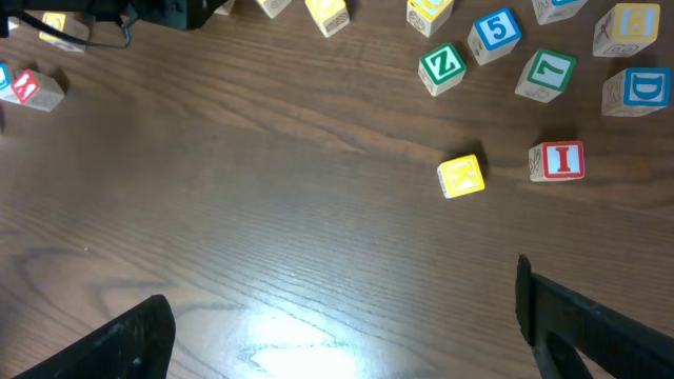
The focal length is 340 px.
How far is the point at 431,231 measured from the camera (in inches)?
12.51

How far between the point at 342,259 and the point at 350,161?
0.313 feet

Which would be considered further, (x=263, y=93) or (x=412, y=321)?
(x=263, y=93)

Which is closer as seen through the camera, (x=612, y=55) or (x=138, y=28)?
(x=612, y=55)

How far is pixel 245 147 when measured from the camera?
1.173 feet

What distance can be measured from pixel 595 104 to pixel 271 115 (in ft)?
0.985

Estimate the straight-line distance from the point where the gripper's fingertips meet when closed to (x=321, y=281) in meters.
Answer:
0.247

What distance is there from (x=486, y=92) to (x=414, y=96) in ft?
0.213

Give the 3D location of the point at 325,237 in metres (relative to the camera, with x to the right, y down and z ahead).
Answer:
(-0.007, 0.049, 0.336)

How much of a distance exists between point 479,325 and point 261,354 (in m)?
0.211

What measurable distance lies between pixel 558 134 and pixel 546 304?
27.6cm

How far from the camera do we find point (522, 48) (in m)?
0.311

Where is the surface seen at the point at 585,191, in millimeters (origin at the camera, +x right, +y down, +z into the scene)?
(219, 3, 295)

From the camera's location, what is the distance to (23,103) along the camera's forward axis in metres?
0.380

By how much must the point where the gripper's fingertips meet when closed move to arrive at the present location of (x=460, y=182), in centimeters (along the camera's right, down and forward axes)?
(10.7, -3.9, 19.1)

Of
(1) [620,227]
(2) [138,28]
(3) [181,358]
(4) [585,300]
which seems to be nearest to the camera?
(4) [585,300]

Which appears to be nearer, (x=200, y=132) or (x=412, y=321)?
(x=412, y=321)

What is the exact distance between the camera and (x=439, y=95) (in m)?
0.324

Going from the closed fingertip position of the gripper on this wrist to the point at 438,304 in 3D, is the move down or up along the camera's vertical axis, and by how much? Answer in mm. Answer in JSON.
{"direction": "down", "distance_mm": 72}

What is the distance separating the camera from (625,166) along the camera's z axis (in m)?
0.290

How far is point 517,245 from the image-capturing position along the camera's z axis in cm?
30.3

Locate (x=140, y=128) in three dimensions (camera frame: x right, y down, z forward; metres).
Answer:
(-0.218, -0.067, 0.383)

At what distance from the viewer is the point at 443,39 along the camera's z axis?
1.068 ft

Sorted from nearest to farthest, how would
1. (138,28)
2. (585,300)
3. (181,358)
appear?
1. (585,300)
2. (181,358)
3. (138,28)

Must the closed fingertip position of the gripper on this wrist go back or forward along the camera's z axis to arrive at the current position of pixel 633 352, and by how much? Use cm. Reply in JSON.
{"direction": "back", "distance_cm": 3.6}

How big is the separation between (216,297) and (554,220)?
0.332m

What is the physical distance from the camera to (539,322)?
0.278 feet
